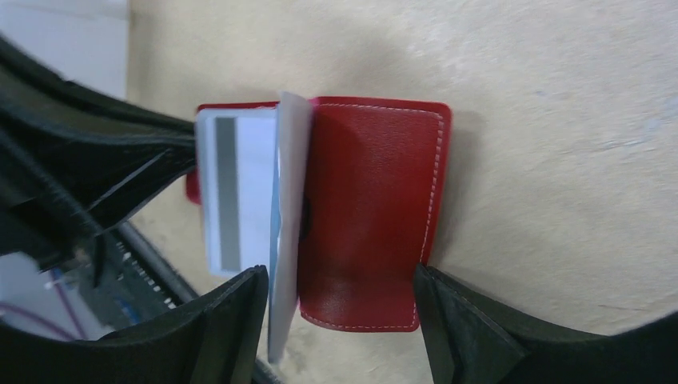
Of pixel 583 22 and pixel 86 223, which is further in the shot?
pixel 86 223

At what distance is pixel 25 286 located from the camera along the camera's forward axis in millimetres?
465

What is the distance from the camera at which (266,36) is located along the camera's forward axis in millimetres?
187

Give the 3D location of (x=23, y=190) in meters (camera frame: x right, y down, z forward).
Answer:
(-0.125, -0.002, 0.134)

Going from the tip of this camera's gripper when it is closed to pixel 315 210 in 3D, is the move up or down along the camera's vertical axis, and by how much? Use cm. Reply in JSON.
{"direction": "up", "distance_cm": 3.0}

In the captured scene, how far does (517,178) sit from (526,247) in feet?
0.089

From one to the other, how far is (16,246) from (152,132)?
75 mm

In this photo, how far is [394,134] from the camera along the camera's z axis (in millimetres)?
129

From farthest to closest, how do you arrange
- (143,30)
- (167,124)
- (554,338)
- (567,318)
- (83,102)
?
(143,30)
(167,124)
(83,102)
(567,318)
(554,338)

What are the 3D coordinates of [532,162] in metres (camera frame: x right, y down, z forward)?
(0.069, -0.013, 0.127)

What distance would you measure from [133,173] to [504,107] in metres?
0.180

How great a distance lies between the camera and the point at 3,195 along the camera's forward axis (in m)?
0.130

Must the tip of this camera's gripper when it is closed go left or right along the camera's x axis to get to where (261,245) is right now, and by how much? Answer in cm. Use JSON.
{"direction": "left", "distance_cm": 4.3}

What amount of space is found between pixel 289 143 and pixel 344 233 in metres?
0.044

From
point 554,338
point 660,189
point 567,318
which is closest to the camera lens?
point 554,338

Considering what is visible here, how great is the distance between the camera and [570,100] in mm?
117

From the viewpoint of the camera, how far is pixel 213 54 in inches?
8.40

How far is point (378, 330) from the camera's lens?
0.517 ft

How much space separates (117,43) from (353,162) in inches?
9.08

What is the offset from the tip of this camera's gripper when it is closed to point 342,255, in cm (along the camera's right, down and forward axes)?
(0.1, -1.1, 0.1)

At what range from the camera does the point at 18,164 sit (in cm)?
12.8

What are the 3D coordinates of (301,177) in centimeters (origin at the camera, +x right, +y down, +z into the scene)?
(-1.7, -0.7, 13.6)

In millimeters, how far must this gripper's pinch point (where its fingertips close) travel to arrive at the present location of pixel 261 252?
62

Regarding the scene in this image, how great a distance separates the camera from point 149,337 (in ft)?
0.215

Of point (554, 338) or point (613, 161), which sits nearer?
point (554, 338)

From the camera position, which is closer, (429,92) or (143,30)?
(429,92)

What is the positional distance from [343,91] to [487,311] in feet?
0.390
